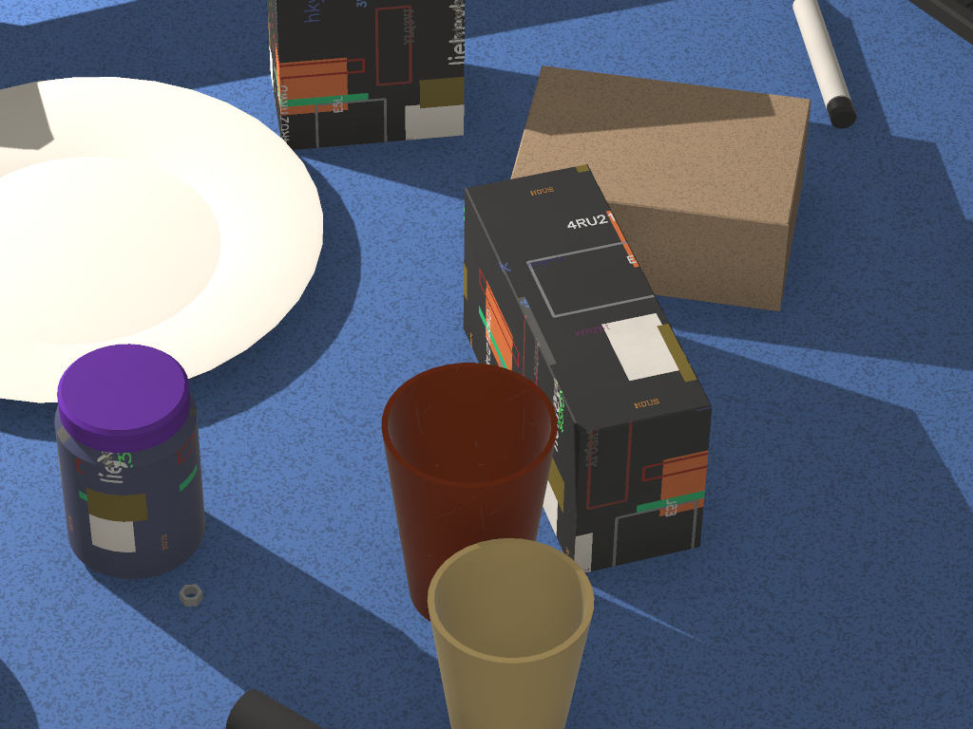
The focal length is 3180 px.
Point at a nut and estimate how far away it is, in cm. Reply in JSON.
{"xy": [191, 590], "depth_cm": 151.5}
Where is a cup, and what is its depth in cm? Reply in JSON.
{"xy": [509, 621], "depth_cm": 145.1}
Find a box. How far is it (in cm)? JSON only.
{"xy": [590, 364], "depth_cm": 149.2}
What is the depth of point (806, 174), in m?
1.742
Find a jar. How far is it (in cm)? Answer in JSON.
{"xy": [129, 461], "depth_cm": 146.2}
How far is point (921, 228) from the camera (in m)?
1.711
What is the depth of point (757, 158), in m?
1.657
